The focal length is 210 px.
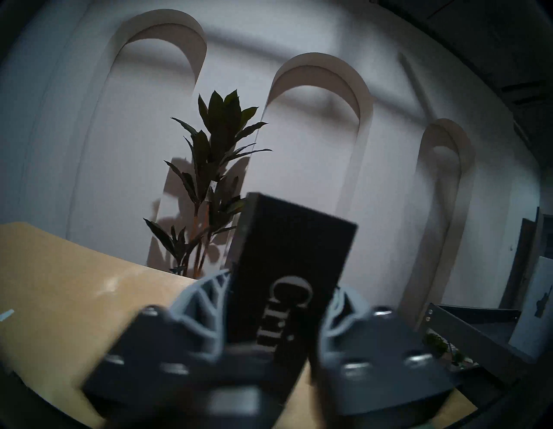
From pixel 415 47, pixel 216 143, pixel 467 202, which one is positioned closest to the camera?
pixel 216 143

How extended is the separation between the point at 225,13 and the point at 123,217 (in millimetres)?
1689

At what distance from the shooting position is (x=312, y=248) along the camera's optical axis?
84 mm

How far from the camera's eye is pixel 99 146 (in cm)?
141.5

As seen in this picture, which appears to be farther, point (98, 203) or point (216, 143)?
point (98, 203)

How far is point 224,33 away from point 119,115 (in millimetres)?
979

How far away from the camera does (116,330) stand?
0.293 meters

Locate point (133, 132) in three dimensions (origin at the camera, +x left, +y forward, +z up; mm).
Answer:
(1025, 1443, 601)

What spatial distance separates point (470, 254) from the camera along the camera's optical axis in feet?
5.768

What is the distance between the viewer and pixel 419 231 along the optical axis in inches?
73.49

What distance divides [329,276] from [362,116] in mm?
1901

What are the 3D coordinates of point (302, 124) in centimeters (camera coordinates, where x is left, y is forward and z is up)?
(-24.8, 162.9, 69.9)

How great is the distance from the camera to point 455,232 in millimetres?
1813

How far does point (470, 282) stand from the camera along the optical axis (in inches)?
70.57

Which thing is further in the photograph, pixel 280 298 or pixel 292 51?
pixel 292 51

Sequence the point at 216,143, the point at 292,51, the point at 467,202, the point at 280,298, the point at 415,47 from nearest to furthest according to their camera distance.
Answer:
the point at 280,298
the point at 216,143
the point at 292,51
the point at 415,47
the point at 467,202

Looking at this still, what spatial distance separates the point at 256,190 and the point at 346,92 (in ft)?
3.687

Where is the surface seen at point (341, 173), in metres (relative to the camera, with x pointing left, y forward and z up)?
(-0.583, 1.700, 0.324)

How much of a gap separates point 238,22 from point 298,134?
0.930 m

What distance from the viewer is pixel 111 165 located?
4.730 ft

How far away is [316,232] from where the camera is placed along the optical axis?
8.4 cm

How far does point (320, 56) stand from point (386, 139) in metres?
0.806
